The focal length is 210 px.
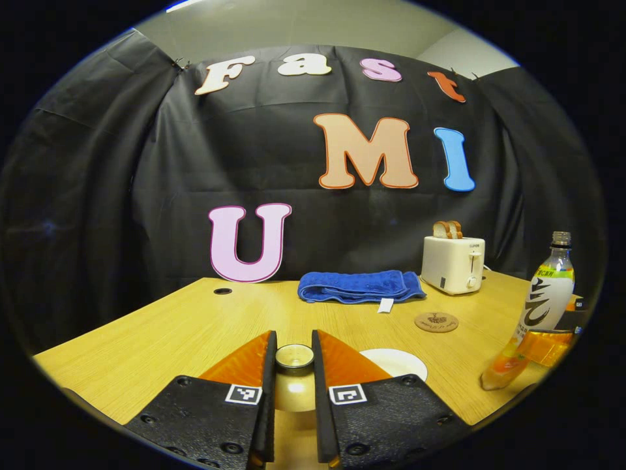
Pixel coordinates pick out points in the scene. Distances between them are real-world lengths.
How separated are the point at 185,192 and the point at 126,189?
0.757ft

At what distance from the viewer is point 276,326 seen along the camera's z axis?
340 mm

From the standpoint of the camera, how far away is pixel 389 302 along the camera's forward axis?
422 mm

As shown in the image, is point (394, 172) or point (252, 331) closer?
point (252, 331)

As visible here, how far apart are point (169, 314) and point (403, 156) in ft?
2.563

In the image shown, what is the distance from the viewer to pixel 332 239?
0.629 meters

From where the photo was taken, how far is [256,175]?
61.5cm

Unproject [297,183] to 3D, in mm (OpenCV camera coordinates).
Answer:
(-45, -179, 616)

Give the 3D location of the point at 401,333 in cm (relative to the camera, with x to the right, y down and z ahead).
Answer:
(15.7, 19.3, 30.2)

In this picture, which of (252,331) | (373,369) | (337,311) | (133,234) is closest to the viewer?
(373,369)

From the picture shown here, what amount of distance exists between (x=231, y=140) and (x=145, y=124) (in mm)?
415

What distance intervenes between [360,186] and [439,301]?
0.428 metres

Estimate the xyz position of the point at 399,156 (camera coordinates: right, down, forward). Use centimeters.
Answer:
(27.4, -27.8, 57.3)

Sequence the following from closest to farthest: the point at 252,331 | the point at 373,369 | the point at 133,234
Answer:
the point at 373,369, the point at 252,331, the point at 133,234

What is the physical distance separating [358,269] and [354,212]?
0.658 ft

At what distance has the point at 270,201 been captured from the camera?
62.3cm

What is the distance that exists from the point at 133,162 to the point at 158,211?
248 millimetres

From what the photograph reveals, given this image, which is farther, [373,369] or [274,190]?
[274,190]

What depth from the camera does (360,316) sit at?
0.385 m

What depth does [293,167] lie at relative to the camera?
61.2 cm

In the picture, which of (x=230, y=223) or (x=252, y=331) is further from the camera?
(x=230, y=223)

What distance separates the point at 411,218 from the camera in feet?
1.957

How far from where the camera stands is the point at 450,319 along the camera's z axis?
31.4 centimetres
